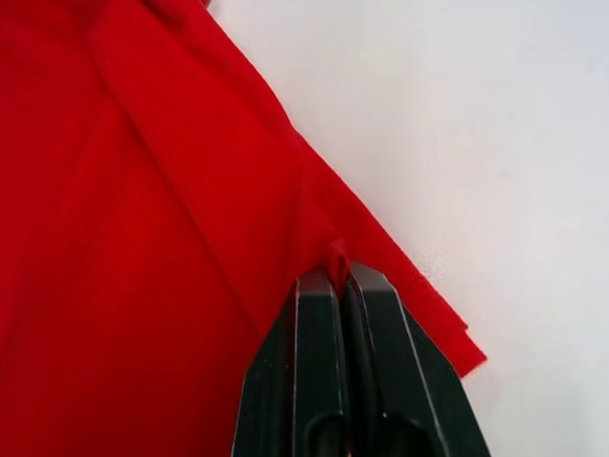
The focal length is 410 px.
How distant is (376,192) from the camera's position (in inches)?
5.30

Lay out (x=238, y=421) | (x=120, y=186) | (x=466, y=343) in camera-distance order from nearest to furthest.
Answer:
(x=238, y=421), (x=466, y=343), (x=120, y=186)

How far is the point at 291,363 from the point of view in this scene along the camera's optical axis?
2.45 inches

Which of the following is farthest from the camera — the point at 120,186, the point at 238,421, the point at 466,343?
the point at 120,186

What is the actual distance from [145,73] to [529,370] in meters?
0.166

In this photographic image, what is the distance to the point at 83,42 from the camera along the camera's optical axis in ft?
0.572

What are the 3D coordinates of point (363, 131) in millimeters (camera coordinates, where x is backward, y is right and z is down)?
(-151, 22, -36)

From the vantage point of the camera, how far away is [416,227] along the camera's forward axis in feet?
0.416

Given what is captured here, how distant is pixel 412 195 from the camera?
5.27 inches

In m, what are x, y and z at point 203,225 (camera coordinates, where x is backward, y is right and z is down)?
(-0.131, -0.032, -0.001)

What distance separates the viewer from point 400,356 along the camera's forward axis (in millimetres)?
62

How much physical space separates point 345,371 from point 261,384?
0.042 ft

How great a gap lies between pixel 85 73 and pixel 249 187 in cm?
9.7

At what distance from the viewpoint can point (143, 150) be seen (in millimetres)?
152

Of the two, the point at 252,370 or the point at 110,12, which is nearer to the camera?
the point at 252,370

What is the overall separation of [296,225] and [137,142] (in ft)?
0.250

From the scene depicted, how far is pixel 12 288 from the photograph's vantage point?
5.39 inches

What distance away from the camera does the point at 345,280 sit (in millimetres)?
81

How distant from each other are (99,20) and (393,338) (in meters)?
0.181

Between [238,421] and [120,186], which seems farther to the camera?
[120,186]

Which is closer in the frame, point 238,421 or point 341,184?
point 238,421

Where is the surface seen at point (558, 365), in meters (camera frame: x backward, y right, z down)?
(-0.105, 0.067, 0.036)

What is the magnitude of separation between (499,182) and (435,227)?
0.097 ft
